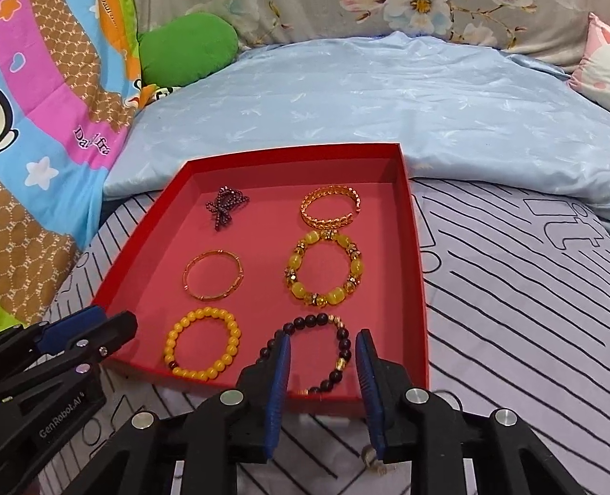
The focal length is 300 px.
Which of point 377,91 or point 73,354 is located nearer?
point 73,354

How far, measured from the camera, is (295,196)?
0.31 m

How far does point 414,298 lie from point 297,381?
9.1 centimetres

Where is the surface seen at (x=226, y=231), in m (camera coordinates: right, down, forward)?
(-0.078, -0.016, 0.291)

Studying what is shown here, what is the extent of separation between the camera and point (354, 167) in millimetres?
297

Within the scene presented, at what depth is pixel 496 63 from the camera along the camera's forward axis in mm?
597

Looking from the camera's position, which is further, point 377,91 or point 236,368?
point 377,91

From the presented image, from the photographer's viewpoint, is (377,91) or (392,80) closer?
(377,91)

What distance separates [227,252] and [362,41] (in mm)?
834

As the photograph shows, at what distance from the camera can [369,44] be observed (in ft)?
2.38

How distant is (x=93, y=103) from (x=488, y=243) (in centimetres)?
72.7

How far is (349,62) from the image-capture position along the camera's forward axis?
60.2 centimetres

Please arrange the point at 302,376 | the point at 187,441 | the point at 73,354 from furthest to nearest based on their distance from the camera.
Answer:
the point at 302,376 > the point at 73,354 > the point at 187,441

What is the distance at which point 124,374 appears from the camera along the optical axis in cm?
19.1

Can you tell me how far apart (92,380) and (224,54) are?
99.8 centimetres

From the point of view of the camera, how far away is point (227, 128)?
401 mm

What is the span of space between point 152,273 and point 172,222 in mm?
62

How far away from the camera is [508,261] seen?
207mm

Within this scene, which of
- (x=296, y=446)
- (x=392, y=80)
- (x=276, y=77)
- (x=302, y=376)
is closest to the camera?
(x=296, y=446)

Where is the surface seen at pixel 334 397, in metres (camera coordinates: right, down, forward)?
(0.012, 0.066, 0.118)

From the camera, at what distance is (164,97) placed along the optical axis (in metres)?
0.70

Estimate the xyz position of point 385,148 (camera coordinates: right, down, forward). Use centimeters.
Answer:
(7.8, -9.9, 27.5)

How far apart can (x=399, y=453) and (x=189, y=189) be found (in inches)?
13.19
